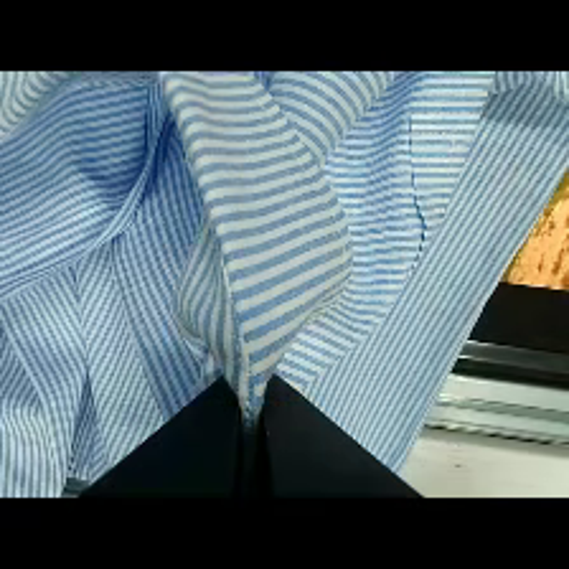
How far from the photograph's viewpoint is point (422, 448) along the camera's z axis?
0.426 metres

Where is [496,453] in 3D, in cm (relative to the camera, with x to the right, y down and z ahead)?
(18.1, 10.0, 42.3)

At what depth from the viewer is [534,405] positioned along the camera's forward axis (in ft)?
1.348

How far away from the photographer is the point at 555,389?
40.6cm

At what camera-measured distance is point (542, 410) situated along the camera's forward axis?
0.411 meters

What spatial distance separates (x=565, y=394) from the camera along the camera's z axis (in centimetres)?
40.6

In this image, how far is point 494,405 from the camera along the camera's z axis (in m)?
0.414

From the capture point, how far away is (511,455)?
0.423m

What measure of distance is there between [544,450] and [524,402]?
0.134 ft

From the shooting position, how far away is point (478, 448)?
1.390 feet

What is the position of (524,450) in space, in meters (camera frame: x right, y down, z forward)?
(0.200, 0.097, 0.421)

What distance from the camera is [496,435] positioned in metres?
0.420

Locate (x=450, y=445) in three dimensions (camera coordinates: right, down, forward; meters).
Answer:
(0.149, 0.095, 0.425)
